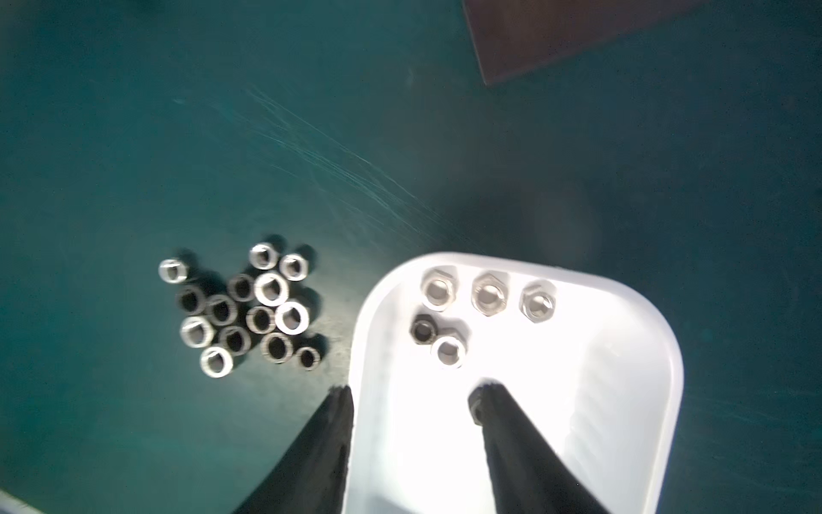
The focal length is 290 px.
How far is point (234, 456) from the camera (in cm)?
23.7
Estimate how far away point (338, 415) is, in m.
0.08
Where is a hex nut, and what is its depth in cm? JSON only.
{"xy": [489, 291], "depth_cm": 19.6}
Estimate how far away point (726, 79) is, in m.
0.18
